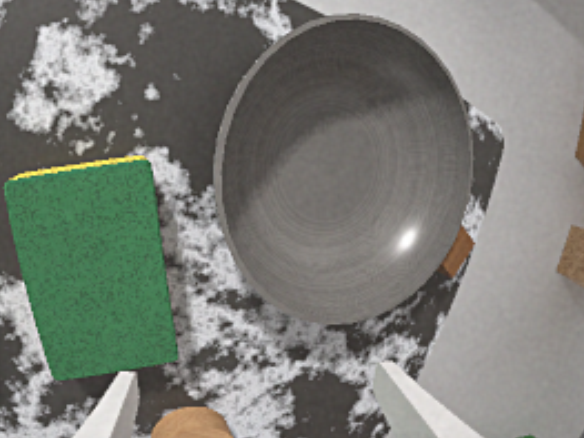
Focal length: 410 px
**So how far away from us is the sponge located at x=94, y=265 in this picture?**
About 18 cm.

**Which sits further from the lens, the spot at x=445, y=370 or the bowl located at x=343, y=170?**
The spot at x=445, y=370.

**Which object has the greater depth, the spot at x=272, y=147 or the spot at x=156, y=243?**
The spot at x=272, y=147.

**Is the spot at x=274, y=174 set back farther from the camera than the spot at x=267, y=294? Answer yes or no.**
Yes.

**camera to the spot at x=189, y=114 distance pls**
About 21 cm.

